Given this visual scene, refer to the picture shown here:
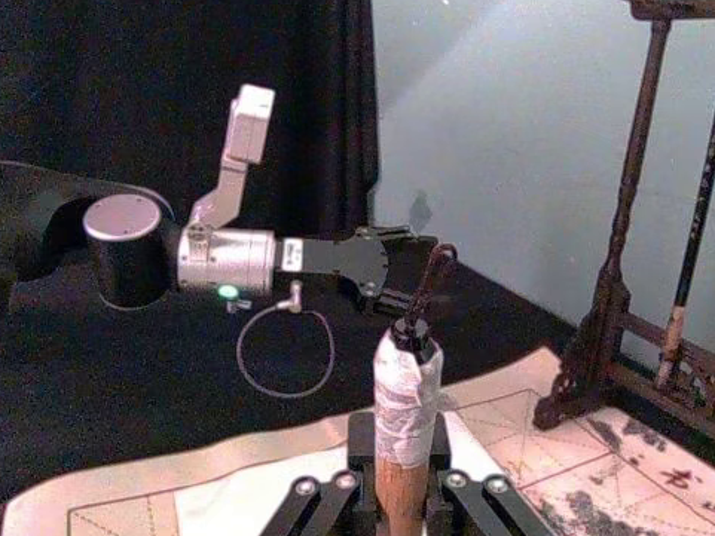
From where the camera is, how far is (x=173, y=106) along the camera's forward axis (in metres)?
0.960

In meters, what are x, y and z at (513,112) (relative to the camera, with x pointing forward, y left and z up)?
(0.735, -0.199, 0.199)

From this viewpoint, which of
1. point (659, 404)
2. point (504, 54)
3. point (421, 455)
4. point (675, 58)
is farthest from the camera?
point (504, 54)

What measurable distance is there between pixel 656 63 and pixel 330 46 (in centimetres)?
69.7

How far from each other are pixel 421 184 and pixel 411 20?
0.864 ft

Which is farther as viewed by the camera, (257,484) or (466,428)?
(466,428)

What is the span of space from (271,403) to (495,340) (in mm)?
265

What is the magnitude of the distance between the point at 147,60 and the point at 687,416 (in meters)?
0.880

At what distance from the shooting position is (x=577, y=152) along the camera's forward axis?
0.652 metres

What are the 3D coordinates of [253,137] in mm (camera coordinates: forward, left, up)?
(397, 71, 89)

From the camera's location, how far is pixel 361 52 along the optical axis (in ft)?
3.366

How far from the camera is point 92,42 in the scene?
88.5 cm

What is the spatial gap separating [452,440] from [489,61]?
51.0 cm

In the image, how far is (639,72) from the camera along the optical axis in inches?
22.11

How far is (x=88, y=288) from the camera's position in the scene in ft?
2.521

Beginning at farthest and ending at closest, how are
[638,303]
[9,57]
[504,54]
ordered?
1. [9,57]
2. [504,54]
3. [638,303]

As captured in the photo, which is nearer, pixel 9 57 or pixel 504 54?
pixel 504 54

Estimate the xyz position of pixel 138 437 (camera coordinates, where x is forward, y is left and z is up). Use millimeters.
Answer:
(484, 178, -138)

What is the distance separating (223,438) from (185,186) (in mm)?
620

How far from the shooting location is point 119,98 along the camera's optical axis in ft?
3.030

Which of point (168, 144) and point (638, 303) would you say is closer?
point (638, 303)

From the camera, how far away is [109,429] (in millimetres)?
492

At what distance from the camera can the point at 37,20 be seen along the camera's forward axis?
0.847 m
